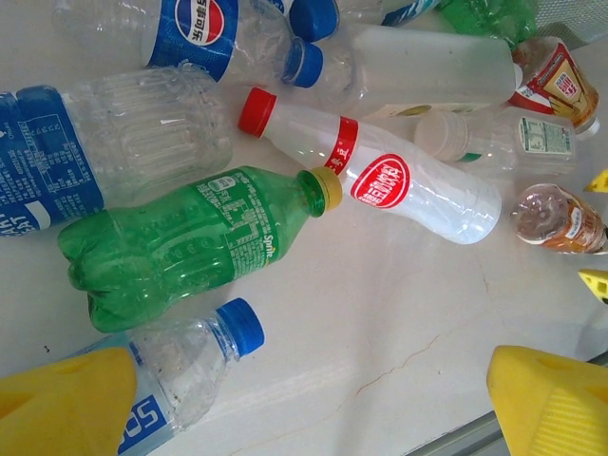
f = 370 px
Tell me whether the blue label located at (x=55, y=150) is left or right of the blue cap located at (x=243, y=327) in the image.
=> Left.
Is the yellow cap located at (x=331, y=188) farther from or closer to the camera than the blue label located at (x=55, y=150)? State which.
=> Farther.
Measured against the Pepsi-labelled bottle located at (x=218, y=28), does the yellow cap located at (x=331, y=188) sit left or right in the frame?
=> Right.
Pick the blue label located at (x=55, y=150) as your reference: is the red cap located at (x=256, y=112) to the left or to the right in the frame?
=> Right.
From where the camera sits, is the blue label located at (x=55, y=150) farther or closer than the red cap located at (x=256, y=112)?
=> Closer.
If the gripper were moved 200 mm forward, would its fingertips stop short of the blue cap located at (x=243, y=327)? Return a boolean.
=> False
